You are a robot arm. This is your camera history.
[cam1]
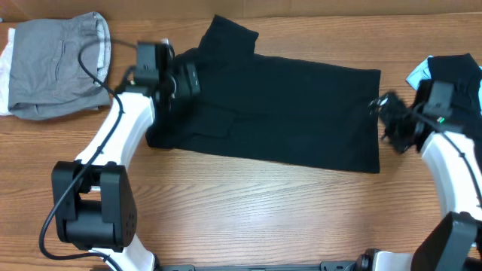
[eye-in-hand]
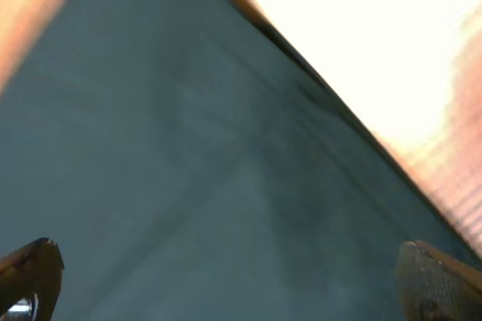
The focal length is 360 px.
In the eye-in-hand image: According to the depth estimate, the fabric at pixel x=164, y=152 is 244mm from the camera.
